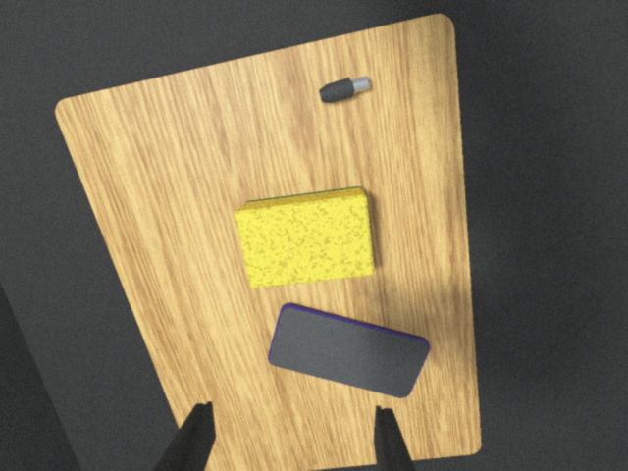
Find the distance between the phone at pixel (347, 350) and the camera. Give it in mm. A rough figure will do. Just the number.
343
Of the two, the sponge at pixel (306, 237) and pixel (284, 447), which one is farther back?
pixel (284, 447)
distance from camera to the plug at pixel (343, 89) in mm? A rough figure will do. Just the number.
264
depth of pixel (545, 38)
Give it in mm. A rough figure will do. Just the number.
262
